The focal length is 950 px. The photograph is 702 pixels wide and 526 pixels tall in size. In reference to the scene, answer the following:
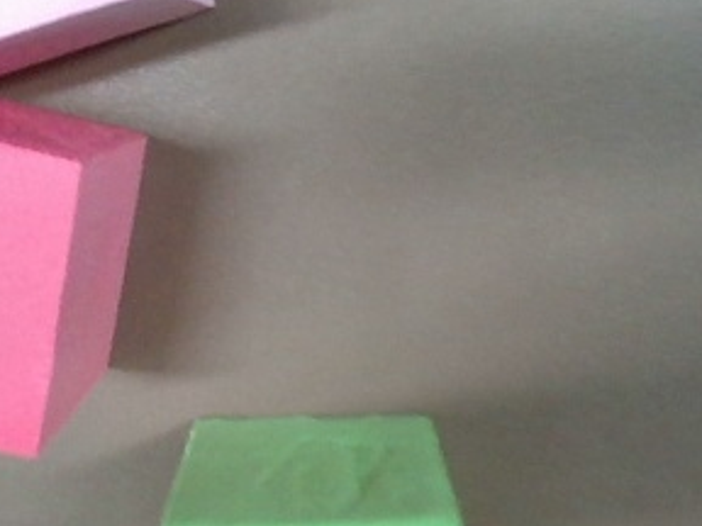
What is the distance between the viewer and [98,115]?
0.226 meters

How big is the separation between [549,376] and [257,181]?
88 millimetres

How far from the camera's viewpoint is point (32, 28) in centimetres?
16.6

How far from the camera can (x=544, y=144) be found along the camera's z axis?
0.750ft

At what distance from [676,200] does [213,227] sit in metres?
0.111

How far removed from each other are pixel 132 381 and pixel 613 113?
13.4cm

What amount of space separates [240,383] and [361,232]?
0.162 feet

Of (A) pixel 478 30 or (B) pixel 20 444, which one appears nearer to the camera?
(B) pixel 20 444

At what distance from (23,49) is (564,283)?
134 millimetres

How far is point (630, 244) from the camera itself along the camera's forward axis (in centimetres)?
23.4

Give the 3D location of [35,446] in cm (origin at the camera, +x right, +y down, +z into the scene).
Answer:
(-6.2, 3.6, 18.0)

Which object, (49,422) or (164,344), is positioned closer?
(49,422)

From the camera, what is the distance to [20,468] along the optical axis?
24.2cm

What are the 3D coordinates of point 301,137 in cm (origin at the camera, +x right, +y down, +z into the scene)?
(-1.2, -2.9, 22.7)

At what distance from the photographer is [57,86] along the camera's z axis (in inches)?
8.82

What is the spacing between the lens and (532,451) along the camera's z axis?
0.798 ft

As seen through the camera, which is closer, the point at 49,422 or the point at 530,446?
the point at 49,422

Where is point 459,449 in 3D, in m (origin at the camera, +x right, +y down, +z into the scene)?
(0.028, 0.049, 0.243)

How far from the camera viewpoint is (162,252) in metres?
0.232

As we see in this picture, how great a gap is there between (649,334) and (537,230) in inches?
1.56

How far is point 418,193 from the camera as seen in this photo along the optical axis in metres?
0.230
